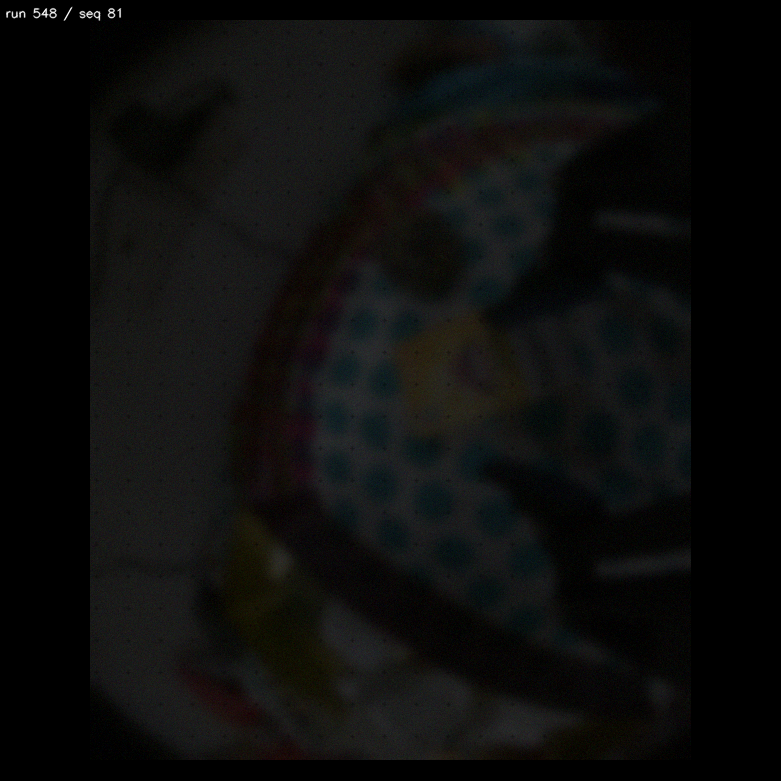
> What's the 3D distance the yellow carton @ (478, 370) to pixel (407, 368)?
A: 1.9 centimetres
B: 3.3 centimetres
B
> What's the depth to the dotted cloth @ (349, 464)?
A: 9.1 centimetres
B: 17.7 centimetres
B
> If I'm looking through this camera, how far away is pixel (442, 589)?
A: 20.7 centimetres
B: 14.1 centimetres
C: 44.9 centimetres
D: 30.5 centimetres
B
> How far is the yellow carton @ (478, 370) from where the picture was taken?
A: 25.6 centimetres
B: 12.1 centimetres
B
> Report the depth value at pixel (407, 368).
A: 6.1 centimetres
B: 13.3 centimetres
B
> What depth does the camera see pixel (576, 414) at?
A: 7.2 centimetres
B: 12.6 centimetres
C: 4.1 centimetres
B
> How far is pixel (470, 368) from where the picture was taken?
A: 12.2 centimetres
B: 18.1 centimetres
A
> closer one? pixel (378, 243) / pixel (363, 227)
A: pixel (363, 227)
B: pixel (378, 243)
B
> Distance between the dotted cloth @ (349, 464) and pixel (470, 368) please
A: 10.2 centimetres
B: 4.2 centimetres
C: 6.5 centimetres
A
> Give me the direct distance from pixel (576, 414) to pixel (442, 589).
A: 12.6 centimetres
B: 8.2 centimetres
A
